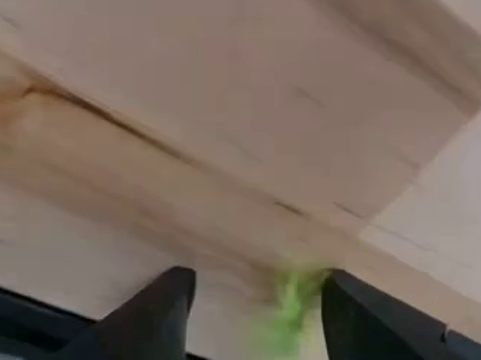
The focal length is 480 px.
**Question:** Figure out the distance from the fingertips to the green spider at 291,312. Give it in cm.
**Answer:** Approx. 1 cm.

